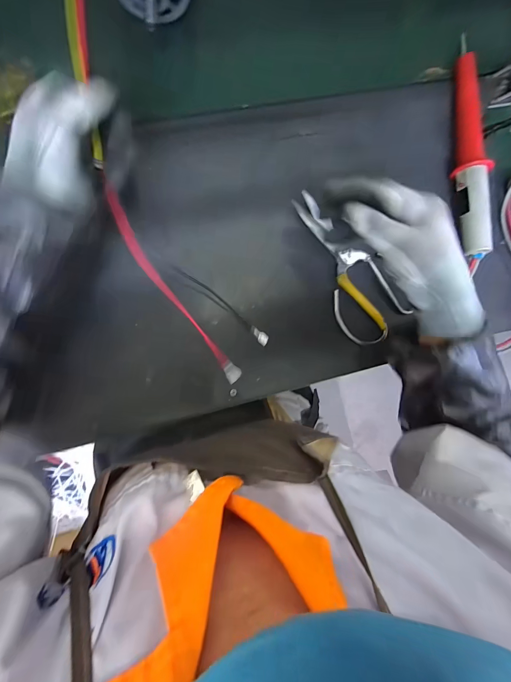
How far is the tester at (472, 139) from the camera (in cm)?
38.9
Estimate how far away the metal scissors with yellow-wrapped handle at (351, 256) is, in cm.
38.7
